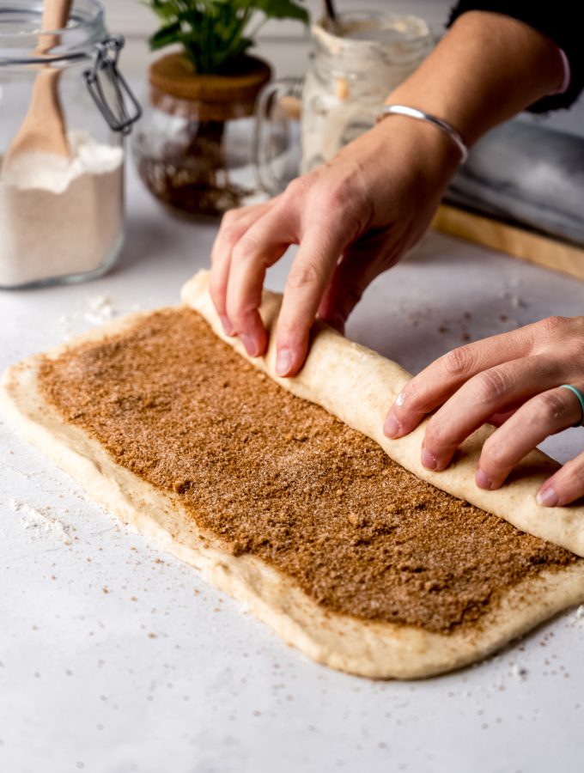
Along the camera's viewing axis, the mason jar @ (334, 92) is 91.5 cm out.
Along the camera's viewing axis, the clear glass jar @ (199, 136) is 95.5 cm out.
Along the camera's viewing axis, the spot at pixel (282, 453) is 74.1 cm out.
Along the camera's viewing axis, the silver bangle bracelet @ (428, 120) is 84.2 cm out.
Along the camera's viewing axis, the spot at pixel (106, 69) is 88.0 cm out.
